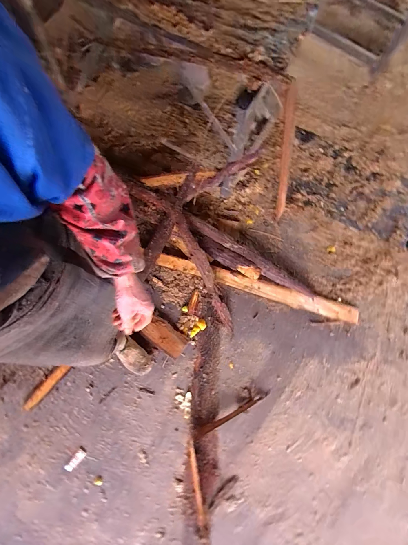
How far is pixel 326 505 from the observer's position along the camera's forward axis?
3.648ft

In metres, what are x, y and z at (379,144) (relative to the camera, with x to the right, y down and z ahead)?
(1.115, -0.809, 1.709)

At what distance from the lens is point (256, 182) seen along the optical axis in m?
1.54

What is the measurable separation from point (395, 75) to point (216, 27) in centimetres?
197.2

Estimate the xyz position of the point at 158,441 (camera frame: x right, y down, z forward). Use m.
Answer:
(-0.192, 0.711, 1.140)

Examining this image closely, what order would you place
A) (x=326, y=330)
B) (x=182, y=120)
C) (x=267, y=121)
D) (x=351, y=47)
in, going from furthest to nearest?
(x=351, y=47)
(x=182, y=120)
(x=267, y=121)
(x=326, y=330)

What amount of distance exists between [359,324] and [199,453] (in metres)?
0.94

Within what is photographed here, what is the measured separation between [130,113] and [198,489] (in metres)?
1.95

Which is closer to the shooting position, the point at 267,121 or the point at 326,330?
the point at 326,330

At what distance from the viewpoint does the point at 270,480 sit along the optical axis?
1128 millimetres

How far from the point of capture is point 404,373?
1.28 metres

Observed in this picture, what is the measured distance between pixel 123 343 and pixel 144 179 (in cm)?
80.9

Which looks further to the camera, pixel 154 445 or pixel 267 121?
pixel 267 121

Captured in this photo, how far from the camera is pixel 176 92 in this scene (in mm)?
1779

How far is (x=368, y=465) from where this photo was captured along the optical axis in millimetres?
1177

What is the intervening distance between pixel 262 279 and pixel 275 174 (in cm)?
66.2

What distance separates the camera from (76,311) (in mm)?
665

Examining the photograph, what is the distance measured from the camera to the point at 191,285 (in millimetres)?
1323

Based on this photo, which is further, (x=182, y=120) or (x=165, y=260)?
(x=182, y=120)

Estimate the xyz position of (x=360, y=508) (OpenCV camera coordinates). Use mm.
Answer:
(647, 975, 1121)

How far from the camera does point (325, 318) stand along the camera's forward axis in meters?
1.31

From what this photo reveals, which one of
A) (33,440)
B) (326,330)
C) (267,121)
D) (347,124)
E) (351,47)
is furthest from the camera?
(351,47)

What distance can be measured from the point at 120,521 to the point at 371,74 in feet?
10.02
